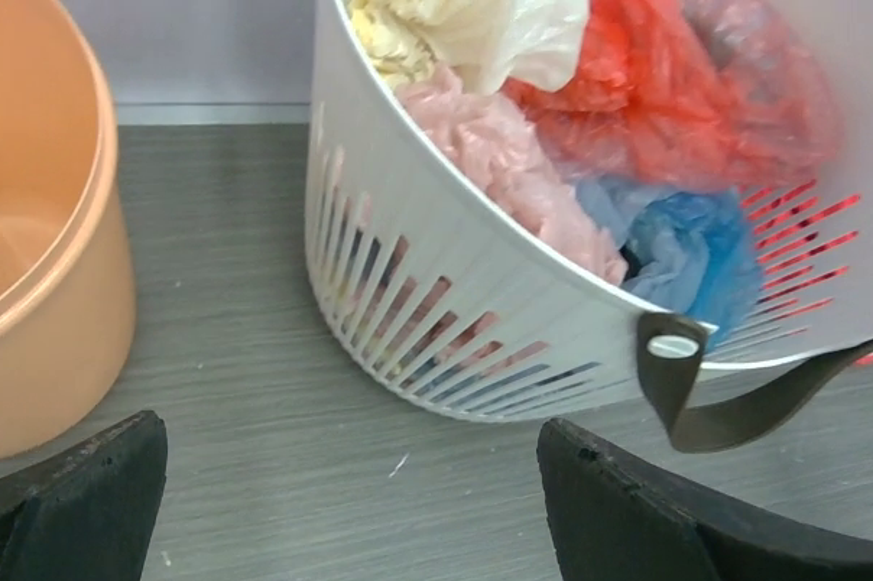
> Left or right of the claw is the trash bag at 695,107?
Right
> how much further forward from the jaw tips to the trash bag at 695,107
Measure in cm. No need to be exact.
28 centimeters
